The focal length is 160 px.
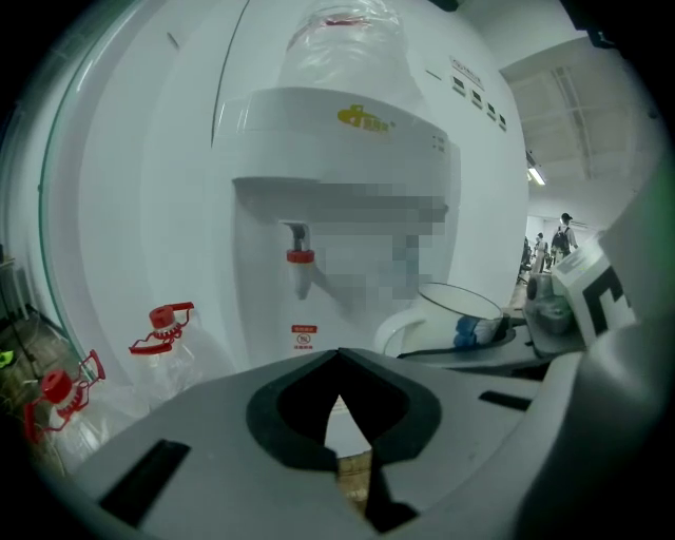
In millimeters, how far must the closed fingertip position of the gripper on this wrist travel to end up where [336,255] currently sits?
104

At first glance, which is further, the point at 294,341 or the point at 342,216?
the point at 294,341

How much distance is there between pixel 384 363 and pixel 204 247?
0.47m

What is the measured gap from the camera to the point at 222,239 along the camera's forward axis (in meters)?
0.14

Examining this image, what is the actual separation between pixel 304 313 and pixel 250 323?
7.0 centimetres

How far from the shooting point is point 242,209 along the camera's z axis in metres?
0.14

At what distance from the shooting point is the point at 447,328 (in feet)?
0.30

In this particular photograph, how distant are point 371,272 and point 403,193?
102 mm

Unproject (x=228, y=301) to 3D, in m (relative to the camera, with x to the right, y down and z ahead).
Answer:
(-0.127, 0.035, 0.161)

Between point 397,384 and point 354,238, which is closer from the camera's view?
point 397,384

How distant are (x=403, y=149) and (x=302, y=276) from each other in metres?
0.17

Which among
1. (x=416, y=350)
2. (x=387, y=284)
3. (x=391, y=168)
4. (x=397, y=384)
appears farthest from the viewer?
(x=387, y=284)

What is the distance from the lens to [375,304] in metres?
0.22

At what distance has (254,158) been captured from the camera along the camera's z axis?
11.5cm

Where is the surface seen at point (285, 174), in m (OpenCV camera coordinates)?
(-0.047, -0.086, 0.125)

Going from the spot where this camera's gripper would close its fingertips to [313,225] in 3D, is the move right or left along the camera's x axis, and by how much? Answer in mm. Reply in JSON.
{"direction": "left", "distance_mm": 34}

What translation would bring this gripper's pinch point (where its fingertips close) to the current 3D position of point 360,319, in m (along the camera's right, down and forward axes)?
(0.023, 0.015, 0.109)

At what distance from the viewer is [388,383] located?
63mm

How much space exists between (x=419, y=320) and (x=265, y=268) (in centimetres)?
15.9

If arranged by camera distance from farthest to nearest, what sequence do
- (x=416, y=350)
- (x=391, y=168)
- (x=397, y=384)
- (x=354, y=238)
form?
(x=354, y=238) → (x=391, y=168) → (x=416, y=350) → (x=397, y=384)

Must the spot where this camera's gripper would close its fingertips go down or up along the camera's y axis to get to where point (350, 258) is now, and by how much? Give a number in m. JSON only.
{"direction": "up", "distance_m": 0.068}

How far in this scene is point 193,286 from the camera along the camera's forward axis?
14.16 inches

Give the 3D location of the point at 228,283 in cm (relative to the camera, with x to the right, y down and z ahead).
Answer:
(-12.1, 1.4, 15.5)

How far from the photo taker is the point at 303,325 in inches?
7.95

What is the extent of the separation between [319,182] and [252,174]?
0.200 ft

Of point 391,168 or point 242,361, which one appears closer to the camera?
point 391,168

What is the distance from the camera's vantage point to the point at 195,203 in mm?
303
